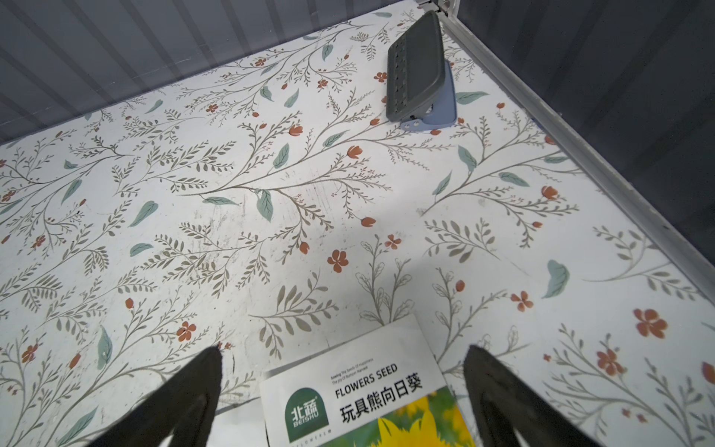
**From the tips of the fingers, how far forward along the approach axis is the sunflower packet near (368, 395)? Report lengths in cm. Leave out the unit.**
3

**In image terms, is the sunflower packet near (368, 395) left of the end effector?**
no

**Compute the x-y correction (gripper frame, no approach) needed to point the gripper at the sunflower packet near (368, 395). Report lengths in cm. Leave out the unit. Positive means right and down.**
(1, 7)

